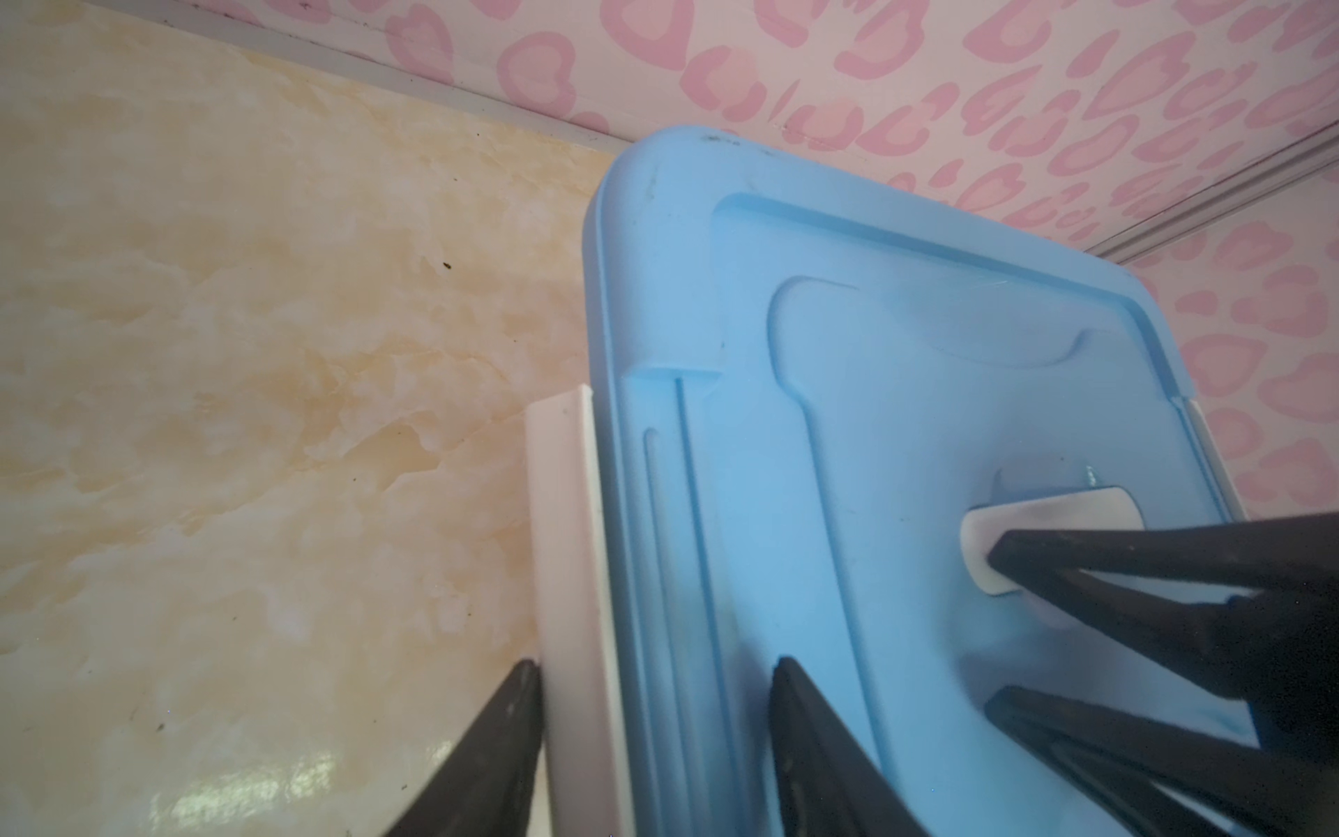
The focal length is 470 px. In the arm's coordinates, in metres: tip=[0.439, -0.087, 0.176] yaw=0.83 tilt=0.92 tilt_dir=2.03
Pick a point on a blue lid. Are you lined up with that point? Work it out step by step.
Blue lid: at (867, 364)
Where the gripper would land if lowered straight down: (647, 688)
Gap right in the image ~ 0.066 m
Gap up in the image ~ 0.077 m
Image right, in the arm's axes = (cos(yaw), sin(yaw)) = (cos(0.83), sin(0.83)) = (0.675, 0.738)
Image up, in the arm's axes = (-sin(yaw), cos(yaw)) = (-0.738, 0.675)
Move = gap right * image right + gap up * image up = 0.066 * (0.675, 0.738) + 0.077 * (-0.738, 0.675) = (-0.012, 0.101) m
Target = tip + move = (0.439, -0.087) + (-0.012, 0.101) = (0.427, 0.014) m
Distance to move = sqrt((-0.012)**2 + 0.101**2) = 0.102 m
Lined up (within 0.02 m)? 0.102 >= 0.02, so no
